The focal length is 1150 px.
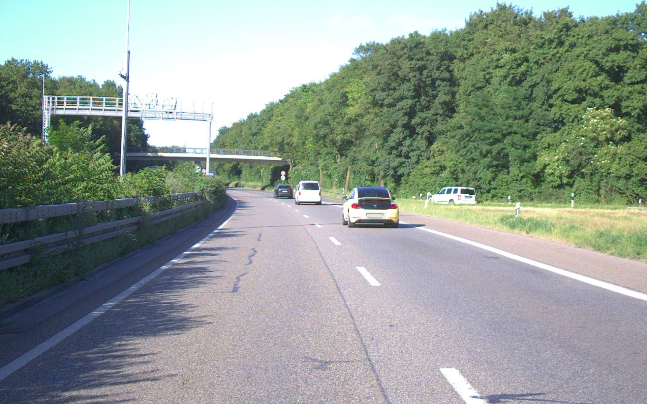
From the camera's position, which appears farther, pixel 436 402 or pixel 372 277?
pixel 372 277

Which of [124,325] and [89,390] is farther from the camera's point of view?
[124,325]

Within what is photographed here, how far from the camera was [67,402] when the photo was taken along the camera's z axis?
27.0 ft

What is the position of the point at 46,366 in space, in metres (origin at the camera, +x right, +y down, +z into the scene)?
(-2.29, 1.40, 9.61)

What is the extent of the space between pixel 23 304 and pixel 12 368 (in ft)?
14.8

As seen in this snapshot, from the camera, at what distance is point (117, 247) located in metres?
21.3

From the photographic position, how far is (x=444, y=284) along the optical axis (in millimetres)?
17965

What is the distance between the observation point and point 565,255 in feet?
86.1

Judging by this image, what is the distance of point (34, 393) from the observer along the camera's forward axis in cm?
838

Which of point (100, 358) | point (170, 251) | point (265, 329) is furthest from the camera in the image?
point (170, 251)

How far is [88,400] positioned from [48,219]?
863cm

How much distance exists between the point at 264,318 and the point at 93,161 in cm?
1130

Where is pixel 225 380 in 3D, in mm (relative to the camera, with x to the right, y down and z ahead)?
(-756, 1437, 9140)

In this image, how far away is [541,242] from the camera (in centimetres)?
3077

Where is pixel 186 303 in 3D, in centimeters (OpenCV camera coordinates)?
(-174, 135, 1483)

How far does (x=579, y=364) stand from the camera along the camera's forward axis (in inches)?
395

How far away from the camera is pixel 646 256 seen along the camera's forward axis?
24.6 meters

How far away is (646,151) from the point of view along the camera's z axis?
259 feet

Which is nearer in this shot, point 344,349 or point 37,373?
point 37,373

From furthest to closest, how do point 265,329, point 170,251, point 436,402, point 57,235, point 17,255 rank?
point 170,251 → point 57,235 → point 17,255 → point 265,329 → point 436,402

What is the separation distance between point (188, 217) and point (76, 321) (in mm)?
25130

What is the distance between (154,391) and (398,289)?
29.0 feet

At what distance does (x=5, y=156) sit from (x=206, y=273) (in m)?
5.12
